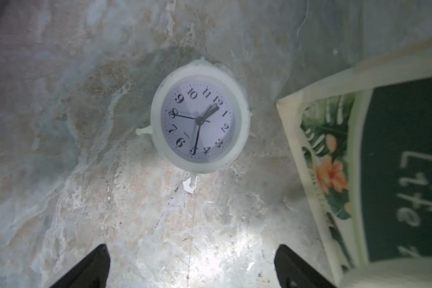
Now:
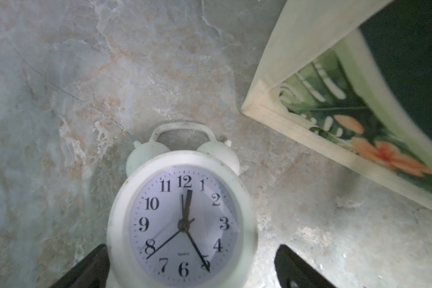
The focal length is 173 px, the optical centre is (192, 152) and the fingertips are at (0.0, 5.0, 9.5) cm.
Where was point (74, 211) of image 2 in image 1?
[141, 61]
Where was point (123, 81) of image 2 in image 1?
[226, 16]
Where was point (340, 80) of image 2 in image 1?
[346, 112]
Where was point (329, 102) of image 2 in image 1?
[330, 124]
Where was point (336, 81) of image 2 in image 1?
[343, 112]
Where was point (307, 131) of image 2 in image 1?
[299, 147]
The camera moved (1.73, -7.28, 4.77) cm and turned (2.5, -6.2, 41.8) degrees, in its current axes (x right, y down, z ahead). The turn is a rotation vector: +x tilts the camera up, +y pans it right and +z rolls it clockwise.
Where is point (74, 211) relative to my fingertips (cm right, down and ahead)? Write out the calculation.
In image 1: (141, 61)
Lens distortion: small, but non-square pixels can throw off triangulation
Depth ≈ 13.6 cm
Right of the camera ≈ -9.2 cm
Down from the camera ≈ 4.4 cm
From the fingertips = (right, down, depth) - fingertips = (-9.2, 4.4, 13.6) - (0.0, 5.0, 9.5) = (-9.2, -0.6, 4.1) cm
Is that point where the fingertips would close? no
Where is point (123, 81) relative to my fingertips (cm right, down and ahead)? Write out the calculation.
In image 1: (226, 16)
Lens distortion: small
With the camera's turn undone = (226, 16) rotated by (-2.5, 6.2, -41.8) degrees = (148, 33)
Parallax in y = 33 - 81 = -48 px
Pixels from centre = 33 - 152 = -119 px
Depth = (focal length × move down - pixels from centre × move ahead) / parallax = (173 × (-7.28) - (-119) × 4.77) / (-48) = (-1259.44 - (-567.63)) / (-48) = -691.81 / (-48) = 14.4 cm
Right of the camera ≈ -5.7 cm
Down from the camera ≈ -5.5 cm
From the fingertips = (right, down, depth) - fingertips = (-5.7, -5.5, 14.4) - (0.0, 5.0, 9.5) = (-5.7, -10.5, 4.9) cm
Is that point where the fingertips would close? no
